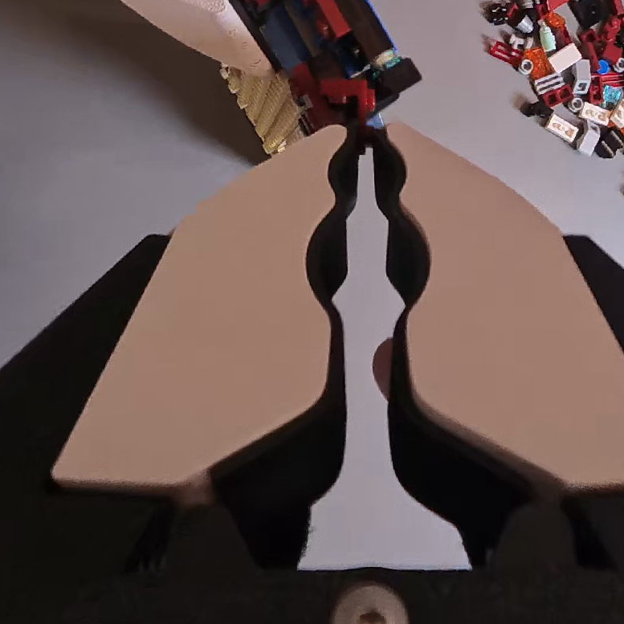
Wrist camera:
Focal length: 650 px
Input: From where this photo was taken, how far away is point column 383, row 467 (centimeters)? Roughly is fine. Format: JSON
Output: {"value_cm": 34}
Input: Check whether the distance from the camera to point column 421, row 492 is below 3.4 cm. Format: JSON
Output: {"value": false}
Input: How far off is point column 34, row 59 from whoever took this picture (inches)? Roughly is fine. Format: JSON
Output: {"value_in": 11}
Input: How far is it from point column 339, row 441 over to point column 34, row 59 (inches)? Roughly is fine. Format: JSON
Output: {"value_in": 11}
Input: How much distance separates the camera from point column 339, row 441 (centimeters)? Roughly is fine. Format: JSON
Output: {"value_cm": 8}
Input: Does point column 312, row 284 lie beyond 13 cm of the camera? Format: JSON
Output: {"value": false}
